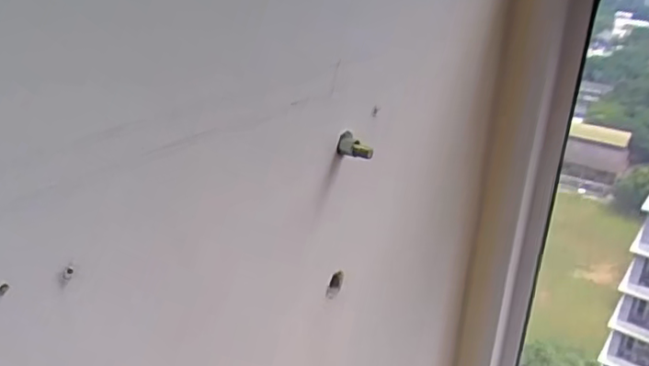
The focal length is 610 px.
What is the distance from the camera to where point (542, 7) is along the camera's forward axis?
614 millimetres

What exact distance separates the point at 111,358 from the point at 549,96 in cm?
55.0

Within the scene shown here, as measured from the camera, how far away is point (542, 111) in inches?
28.56

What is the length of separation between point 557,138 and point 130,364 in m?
0.57

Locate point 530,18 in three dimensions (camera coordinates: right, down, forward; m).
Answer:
(0.209, -0.166, 0.618)

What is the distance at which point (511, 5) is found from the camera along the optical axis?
23.13 inches

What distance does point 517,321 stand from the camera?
0.86 m

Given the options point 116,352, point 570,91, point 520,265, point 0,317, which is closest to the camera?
point 0,317

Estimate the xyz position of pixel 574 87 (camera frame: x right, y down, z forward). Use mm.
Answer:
(291, -111, 712)

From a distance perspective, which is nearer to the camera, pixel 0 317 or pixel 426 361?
pixel 0 317

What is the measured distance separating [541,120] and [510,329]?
0.32m

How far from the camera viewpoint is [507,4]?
580mm

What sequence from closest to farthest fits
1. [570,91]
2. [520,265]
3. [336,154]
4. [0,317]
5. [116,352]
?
[0,317]
[116,352]
[336,154]
[570,91]
[520,265]

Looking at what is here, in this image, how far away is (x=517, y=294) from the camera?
0.87 m

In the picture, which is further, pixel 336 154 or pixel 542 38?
pixel 542 38

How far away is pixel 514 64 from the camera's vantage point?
651mm

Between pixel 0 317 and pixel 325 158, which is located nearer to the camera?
pixel 0 317

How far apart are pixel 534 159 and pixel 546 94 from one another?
93 millimetres

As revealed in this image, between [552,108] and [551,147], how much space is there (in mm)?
62

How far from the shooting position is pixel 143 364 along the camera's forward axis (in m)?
0.43

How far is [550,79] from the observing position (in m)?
0.70

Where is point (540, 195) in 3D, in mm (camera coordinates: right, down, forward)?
(283, 16, 800)

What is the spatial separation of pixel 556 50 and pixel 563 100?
77 millimetres
